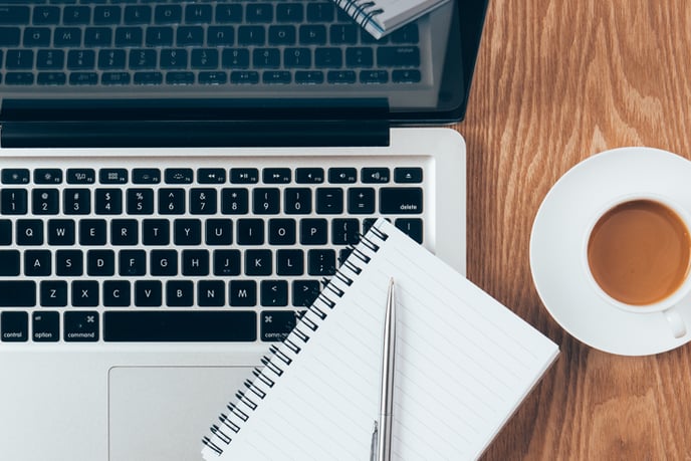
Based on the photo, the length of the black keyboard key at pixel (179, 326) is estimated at 4 inches.
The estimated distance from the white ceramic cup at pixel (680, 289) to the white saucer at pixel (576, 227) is 3 inches.
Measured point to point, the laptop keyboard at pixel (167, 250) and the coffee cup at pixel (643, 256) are 11 inches apart.
